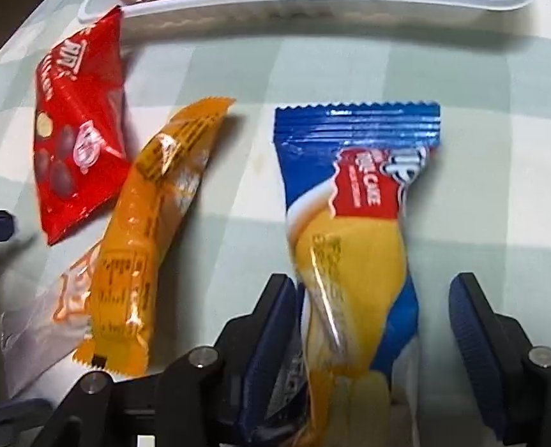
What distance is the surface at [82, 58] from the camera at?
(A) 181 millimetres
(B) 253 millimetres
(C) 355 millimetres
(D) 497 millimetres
(A)
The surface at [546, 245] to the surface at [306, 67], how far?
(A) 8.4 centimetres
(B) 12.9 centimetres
(B)
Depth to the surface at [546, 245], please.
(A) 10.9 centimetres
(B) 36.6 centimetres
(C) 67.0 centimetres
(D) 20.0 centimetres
(A)
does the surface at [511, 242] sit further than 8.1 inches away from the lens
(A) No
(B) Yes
(A)
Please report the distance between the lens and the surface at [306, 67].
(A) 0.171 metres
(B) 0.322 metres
(A)
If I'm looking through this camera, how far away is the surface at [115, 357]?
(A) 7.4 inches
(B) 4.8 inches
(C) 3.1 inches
(B)
